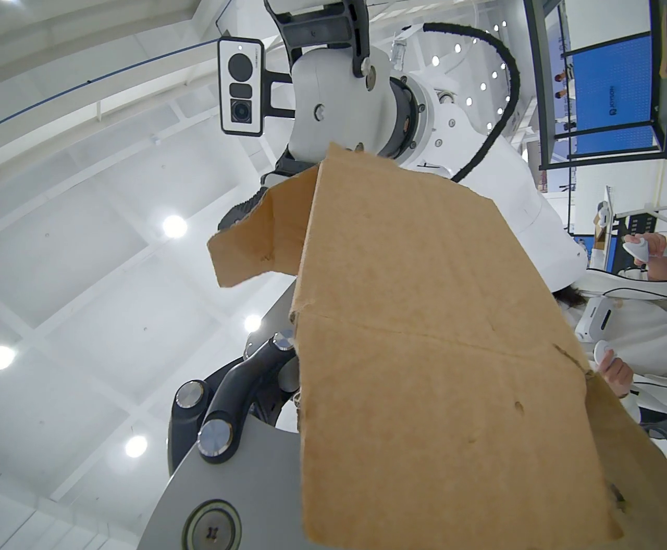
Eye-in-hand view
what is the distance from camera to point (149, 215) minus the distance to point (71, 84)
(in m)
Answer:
approx. 1.01 m
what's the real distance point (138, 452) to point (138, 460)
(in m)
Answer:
approx. 0.19 m
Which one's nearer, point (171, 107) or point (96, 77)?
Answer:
point (96, 77)
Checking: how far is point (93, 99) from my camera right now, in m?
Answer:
approx. 2.72 m
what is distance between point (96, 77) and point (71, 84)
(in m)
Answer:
approx. 0.28 m
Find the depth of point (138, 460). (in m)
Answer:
approx. 4.04 m
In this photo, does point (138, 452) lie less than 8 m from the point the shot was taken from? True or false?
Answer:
true
